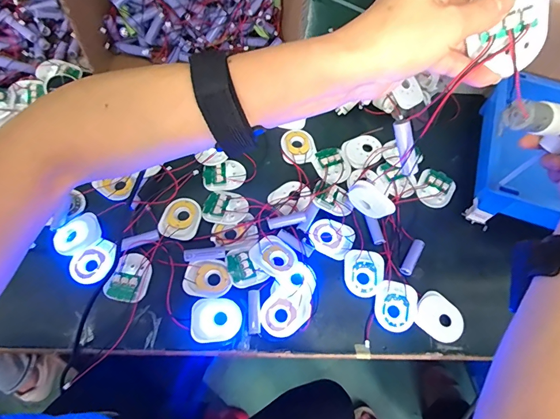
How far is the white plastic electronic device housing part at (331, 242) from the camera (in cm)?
48.0
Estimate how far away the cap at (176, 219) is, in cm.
47.9
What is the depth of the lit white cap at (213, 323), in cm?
42.6
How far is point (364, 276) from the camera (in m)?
0.454
